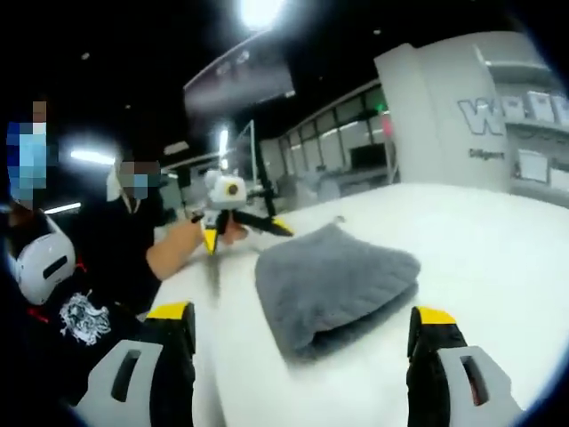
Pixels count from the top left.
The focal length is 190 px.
Query: Measured from the camera, is pixel (261,251) farther than pixel (216,200)? (yes/no)
Result: Yes
Query: In terms of distance to the camera, which is greater: pixel (399,189) or pixel (428,293)?
Result: Pixel (399,189)
Query: Which is the far one, pixel (422,267) or pixel (372,124)?
Result: Pixel (372,124)
Query: What's the depth of pixel (417,188) in this frame? Round it.
Result: 80 cm
